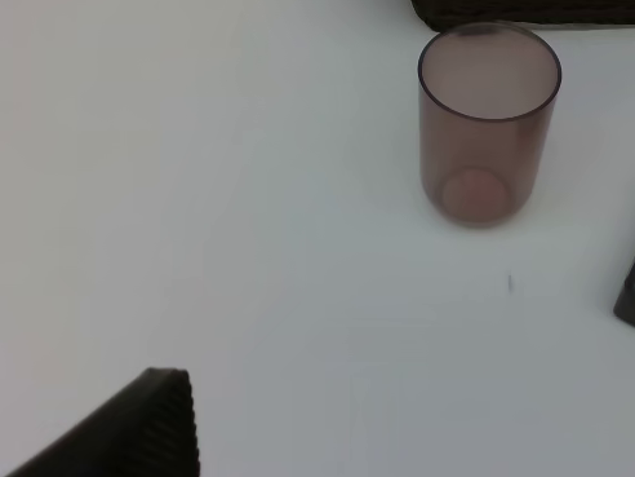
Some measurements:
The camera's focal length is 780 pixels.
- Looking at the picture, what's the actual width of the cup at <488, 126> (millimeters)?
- I'd say 64 millimeters.
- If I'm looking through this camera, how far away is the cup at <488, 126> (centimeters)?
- Close to 36.7 centimeters.
